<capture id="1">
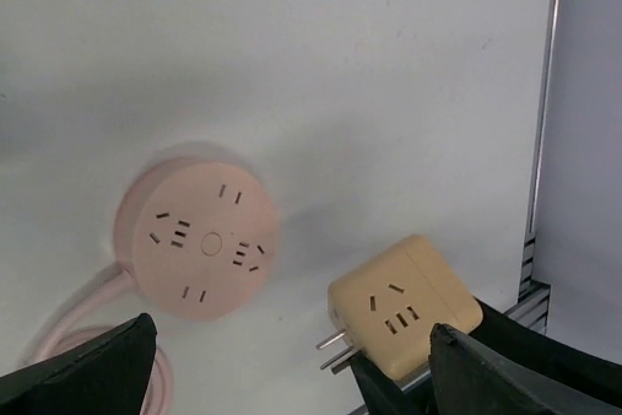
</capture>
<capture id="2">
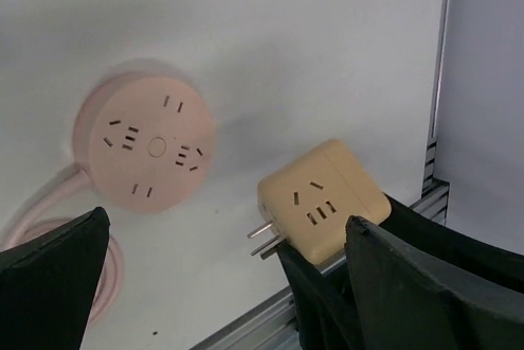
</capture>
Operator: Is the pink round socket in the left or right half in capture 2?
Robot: left
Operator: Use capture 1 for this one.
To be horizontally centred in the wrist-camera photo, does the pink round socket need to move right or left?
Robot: right
